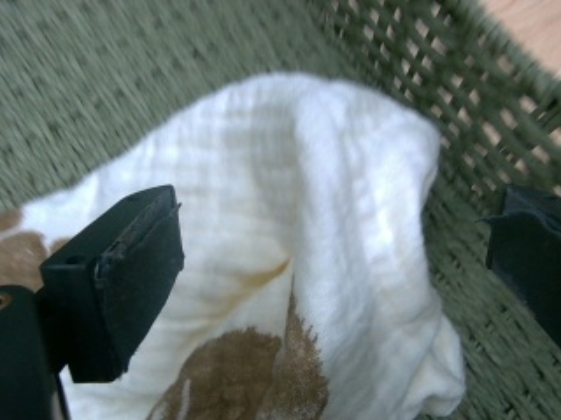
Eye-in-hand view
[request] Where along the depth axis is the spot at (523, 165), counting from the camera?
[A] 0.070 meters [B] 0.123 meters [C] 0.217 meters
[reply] B
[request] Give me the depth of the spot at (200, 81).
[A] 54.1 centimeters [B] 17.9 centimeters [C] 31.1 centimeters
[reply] B
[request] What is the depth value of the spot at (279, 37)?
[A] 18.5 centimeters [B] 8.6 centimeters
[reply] A
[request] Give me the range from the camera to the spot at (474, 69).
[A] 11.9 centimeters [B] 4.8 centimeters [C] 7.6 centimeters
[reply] A
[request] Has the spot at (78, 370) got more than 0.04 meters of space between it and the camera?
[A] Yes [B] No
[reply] A
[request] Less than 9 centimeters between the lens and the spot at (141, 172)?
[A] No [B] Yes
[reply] A
